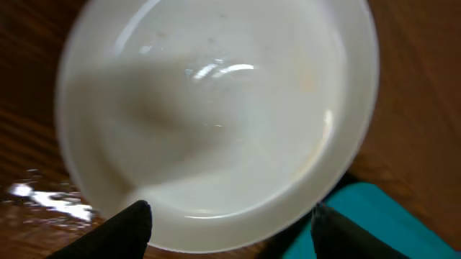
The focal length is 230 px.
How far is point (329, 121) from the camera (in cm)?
18.7
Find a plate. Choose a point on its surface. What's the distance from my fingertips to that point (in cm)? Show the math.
Where the fingertips would meet: at (229, 212), depth ≈ 9.5 cm
Plate: at (215, 108), depth ≈ 15.5 cm
Ahead = object depth − fingertip depth = 15.5 − 9.5 = 6.0 cm
Right of the fingertips ≈ -0.9 cm
Down from the fingertips ≈ -4.8 cm
Distance = √(ahead² + right² + down²) = √(6.0² + (-0.9)² + (-4.8)²) = 7.7 cm
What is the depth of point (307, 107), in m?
0.179
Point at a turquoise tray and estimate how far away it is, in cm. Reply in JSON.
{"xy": [393, 223], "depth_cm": 28.9}
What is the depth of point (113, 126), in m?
0.135
